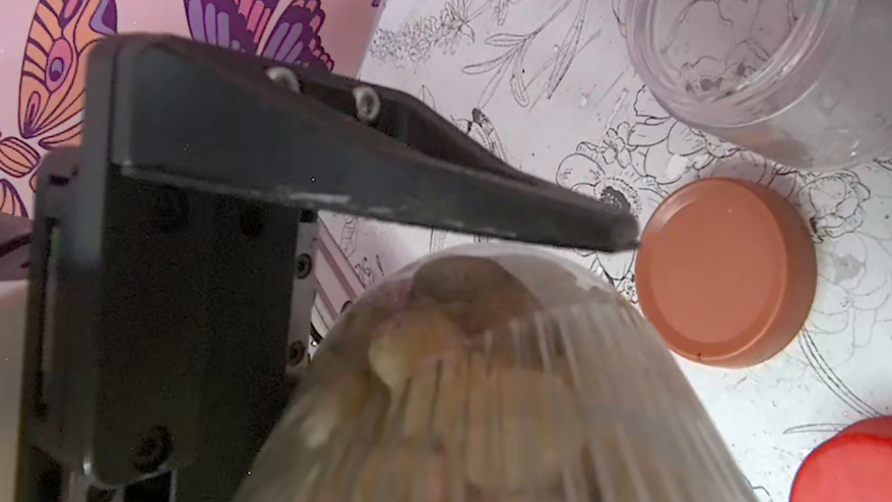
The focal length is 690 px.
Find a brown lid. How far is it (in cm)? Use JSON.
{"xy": [726, 269], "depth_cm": 31.2}
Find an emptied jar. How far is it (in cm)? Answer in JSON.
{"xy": [774, 45], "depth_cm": 22.2}
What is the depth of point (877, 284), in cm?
28.2
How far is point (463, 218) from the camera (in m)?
0.098
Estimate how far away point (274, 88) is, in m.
0.102
